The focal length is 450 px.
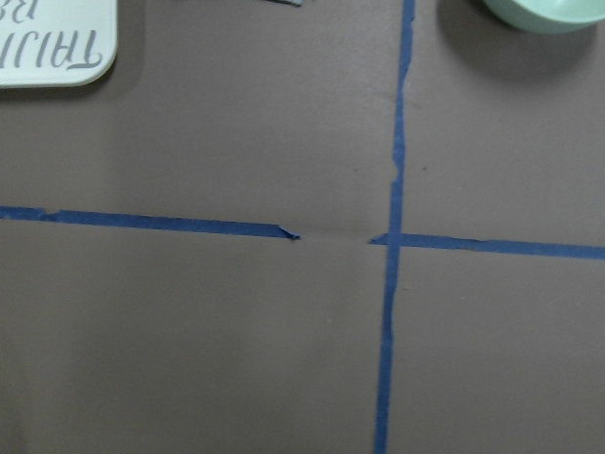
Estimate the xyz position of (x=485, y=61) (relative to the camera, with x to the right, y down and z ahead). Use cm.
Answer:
(14.8, -13.4, 36.4)

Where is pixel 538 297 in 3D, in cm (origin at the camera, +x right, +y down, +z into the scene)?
(18.4, 5.5, 35.1)

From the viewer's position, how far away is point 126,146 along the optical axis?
348 mm

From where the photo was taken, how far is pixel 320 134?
354 mm

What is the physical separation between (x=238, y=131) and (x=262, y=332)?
0.156 meters

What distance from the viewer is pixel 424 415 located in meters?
0.340

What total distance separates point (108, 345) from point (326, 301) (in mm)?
165

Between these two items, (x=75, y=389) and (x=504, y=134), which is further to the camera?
(x=504, y=134)

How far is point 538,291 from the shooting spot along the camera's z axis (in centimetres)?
35.1

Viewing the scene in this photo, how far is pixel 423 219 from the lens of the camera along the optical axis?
0.352 m

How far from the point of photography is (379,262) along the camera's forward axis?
348 mm

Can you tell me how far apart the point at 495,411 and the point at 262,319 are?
190 millimetres

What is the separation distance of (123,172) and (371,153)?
19.2 cm

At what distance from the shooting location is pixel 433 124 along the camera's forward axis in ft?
1.175

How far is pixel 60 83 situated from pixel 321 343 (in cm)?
28.0

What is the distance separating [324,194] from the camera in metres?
0.350

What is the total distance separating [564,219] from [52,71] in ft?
1.367

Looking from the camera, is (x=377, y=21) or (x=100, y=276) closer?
(x=100, y=276)

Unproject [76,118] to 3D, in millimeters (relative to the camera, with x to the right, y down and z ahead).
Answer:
(-174, -84, 348)

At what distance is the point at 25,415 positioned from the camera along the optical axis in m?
0.331
